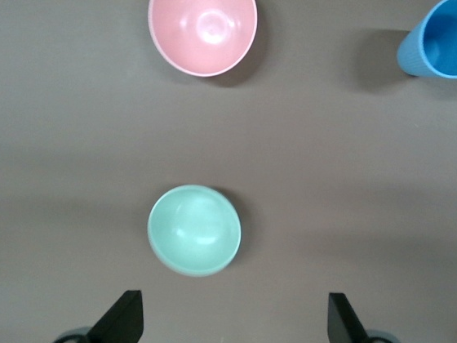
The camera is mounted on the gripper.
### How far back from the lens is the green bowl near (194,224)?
I'd estimate 504 mm.

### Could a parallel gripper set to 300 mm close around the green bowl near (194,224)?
Yes.

